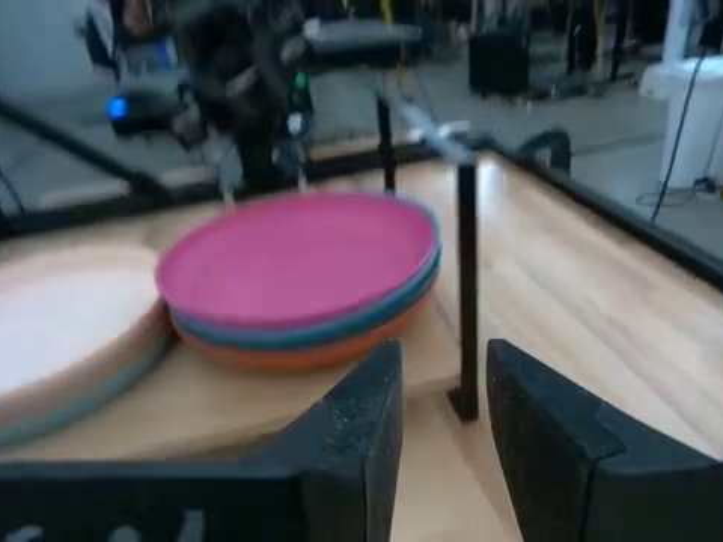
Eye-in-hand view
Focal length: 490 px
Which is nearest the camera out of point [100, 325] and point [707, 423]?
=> point [707, 423]
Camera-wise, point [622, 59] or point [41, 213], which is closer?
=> point [41, 213]
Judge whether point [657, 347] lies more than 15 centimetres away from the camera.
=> Yes.
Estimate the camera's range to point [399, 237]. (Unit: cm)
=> 38
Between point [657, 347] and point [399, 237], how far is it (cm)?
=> 21
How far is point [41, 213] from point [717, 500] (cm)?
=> 83
